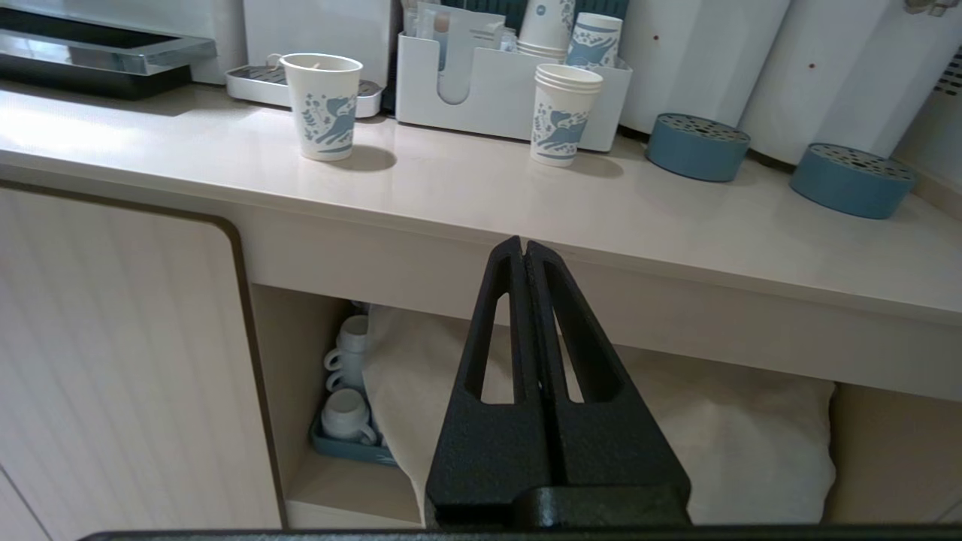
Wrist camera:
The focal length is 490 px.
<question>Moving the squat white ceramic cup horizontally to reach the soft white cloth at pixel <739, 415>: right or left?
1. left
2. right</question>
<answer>2.</answer>
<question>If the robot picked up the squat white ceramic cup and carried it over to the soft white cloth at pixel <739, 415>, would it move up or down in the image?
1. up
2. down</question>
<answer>2.</answer>
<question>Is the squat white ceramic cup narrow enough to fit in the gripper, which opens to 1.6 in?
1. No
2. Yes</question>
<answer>1.</answer>
